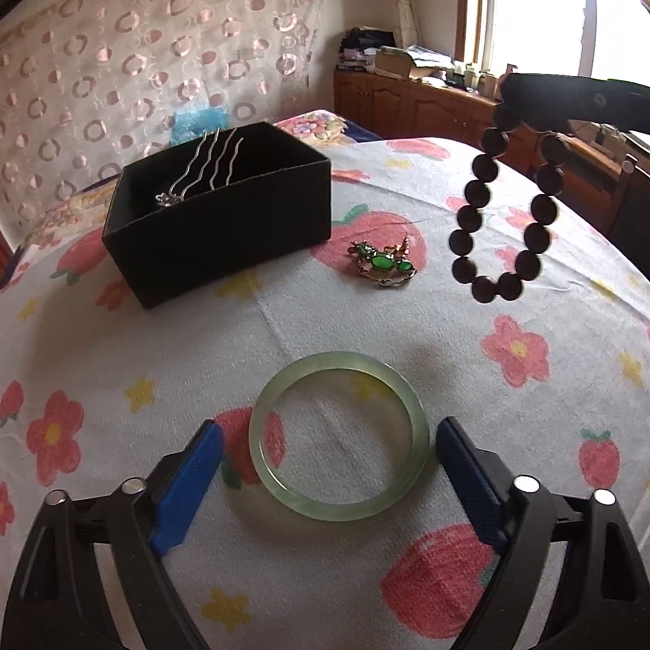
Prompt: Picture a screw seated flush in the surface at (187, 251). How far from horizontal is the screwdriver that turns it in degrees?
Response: 1°

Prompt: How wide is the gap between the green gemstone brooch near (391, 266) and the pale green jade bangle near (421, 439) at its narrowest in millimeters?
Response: 49 mm

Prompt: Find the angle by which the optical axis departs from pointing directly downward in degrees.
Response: 38°

